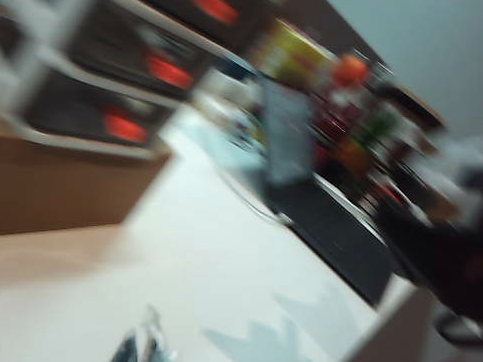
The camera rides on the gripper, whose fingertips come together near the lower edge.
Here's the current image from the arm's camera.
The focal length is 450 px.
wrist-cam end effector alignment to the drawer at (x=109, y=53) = 4.0cm left, 0.9cm up.
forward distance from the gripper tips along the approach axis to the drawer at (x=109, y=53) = 21.5cm.
